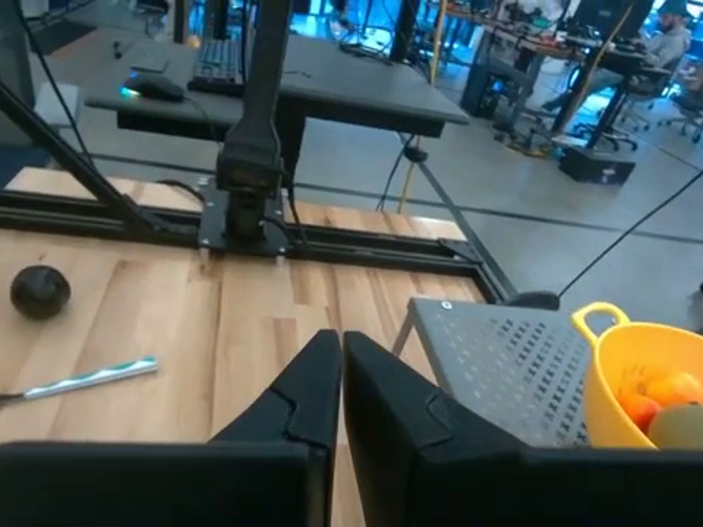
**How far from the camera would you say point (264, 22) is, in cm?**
Close to 55 cm.

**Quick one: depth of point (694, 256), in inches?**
Point (694, 256) sits about 134 in away.

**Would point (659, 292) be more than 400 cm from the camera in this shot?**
No

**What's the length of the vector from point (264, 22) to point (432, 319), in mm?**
About 397 mm, straight-line.

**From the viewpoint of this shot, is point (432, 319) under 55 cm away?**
Yes

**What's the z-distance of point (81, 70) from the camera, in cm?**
Estimated at 344 cm.

